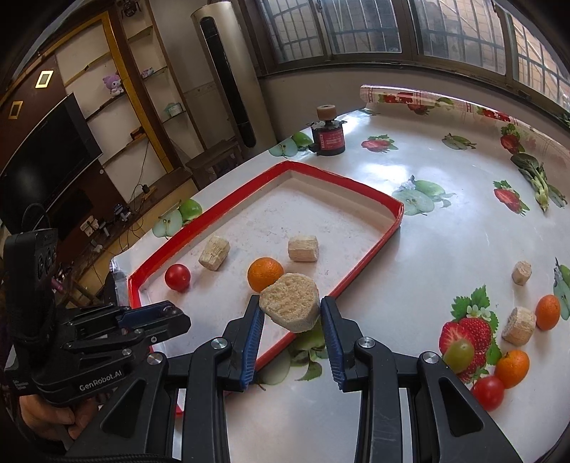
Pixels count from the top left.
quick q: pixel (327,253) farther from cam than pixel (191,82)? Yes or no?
No

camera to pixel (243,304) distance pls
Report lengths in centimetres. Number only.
20.9

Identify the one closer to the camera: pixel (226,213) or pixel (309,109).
pixel (226,213)

